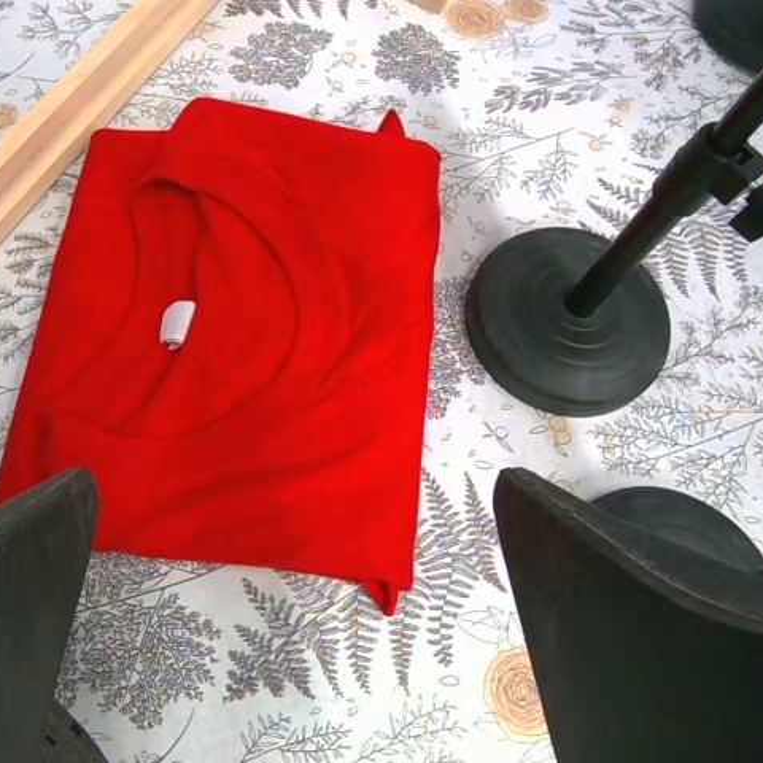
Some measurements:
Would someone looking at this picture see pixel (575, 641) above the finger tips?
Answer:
no
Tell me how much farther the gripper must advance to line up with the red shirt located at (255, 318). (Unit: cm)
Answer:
16.7 cm
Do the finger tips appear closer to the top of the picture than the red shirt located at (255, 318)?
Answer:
no
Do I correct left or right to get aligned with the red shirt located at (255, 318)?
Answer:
left
